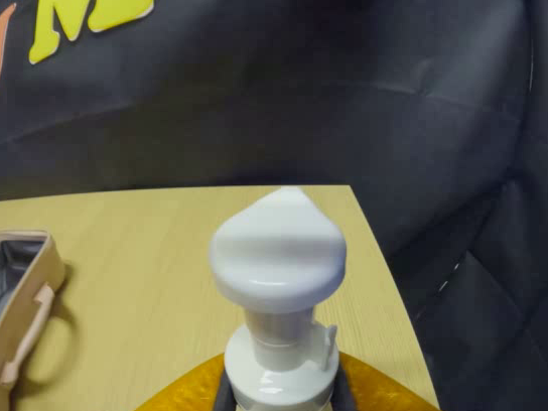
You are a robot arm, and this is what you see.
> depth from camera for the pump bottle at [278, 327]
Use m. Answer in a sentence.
The pump bottle at [278, 327] has a depth from the camera of 0.08 meters.
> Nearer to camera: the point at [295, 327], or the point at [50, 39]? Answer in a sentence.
Between the point at [295, 327] and the point at [50, 39], the lens is nearest to the point at [295, 327].
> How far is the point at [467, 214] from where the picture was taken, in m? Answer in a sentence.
The photo places the point at [467, 214] at a depth of 0.72 meters.
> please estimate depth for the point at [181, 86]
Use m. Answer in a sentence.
The camera is separated from the point at [181, 86] by 0.57 meters.
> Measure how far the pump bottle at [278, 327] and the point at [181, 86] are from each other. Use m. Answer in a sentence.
The distance from the pump bottle at [278, 327] to the point at [181, 86] is 0.60 meters.
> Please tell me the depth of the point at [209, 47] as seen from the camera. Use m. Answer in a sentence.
Seen from the camera, the point at [209, 47] lies at a depth of 0.54 meters.
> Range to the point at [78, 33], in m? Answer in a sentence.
Relative to the camera, the point at [78, 33] sits at a depth of 0.49 meters.
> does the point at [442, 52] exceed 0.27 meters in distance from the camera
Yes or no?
Yes.
